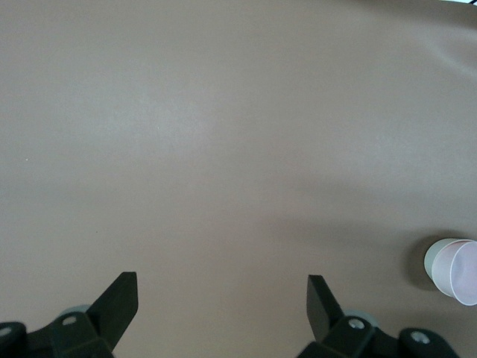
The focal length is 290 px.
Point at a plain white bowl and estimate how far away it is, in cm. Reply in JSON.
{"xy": [441, 263], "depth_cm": 54.4}
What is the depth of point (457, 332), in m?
0.608
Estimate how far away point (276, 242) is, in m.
0.603
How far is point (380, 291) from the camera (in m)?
0.607
